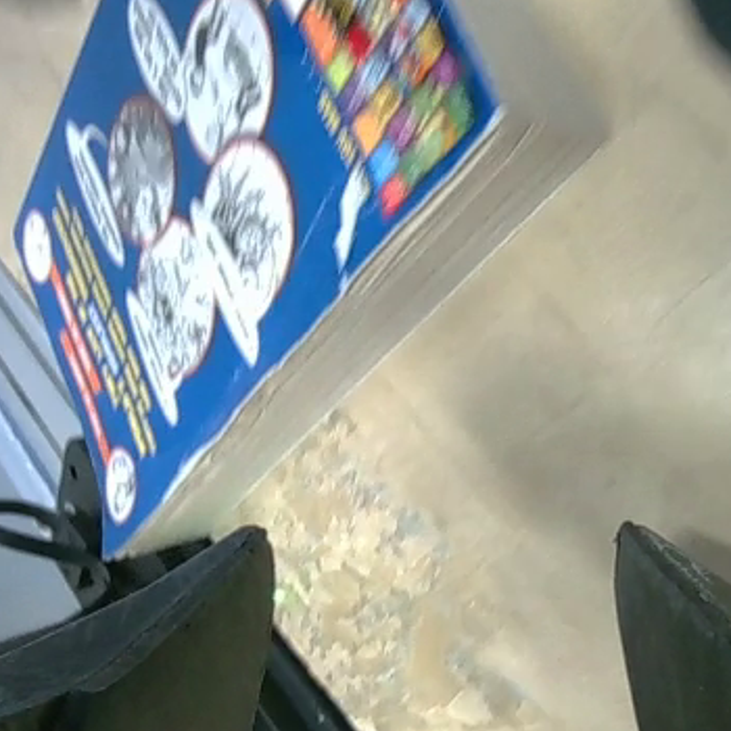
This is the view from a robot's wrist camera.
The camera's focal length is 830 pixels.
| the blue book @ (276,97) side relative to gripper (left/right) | Left. |
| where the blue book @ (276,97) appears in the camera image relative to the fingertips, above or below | Above. |
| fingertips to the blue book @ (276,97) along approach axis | 3.5 inches. |
